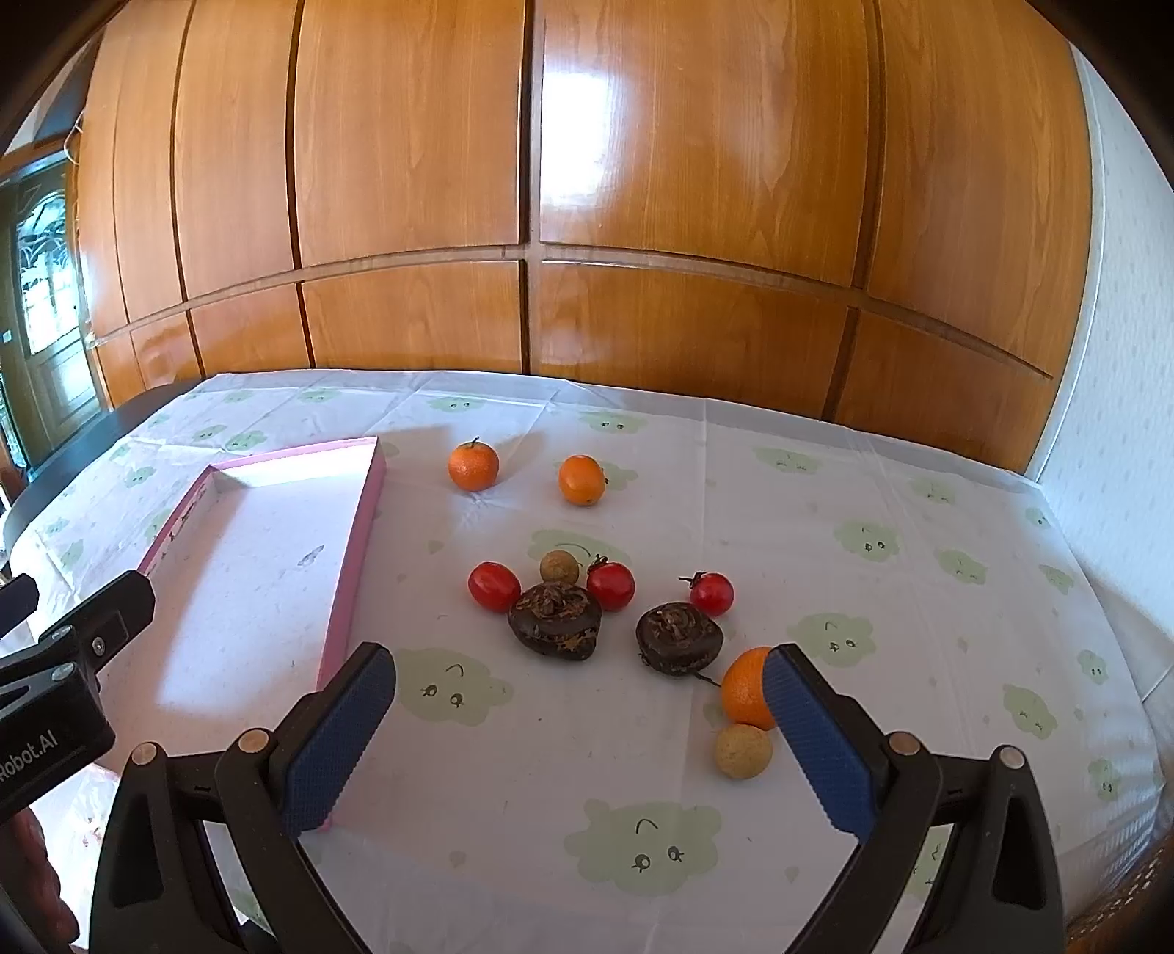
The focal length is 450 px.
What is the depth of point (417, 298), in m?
0.512
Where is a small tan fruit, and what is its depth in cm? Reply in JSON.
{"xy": [743, 750], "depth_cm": 17.3}
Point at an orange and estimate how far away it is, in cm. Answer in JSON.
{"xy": [580, 478], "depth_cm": 32.9}
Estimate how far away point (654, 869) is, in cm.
14.4
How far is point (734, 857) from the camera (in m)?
0.145
